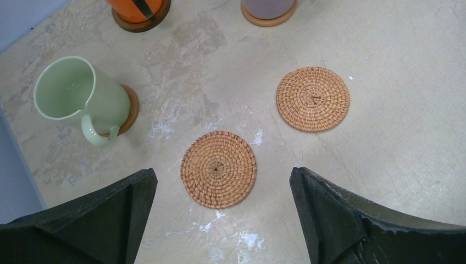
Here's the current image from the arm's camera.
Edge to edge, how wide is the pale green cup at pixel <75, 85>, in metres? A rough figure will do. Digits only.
0.08
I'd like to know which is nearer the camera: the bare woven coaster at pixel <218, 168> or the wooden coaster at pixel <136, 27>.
bare woven coaster
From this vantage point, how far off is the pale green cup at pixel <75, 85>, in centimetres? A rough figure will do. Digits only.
34
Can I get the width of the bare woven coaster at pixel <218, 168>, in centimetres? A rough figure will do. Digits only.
11
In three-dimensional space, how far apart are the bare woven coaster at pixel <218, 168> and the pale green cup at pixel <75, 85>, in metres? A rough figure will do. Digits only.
0.24
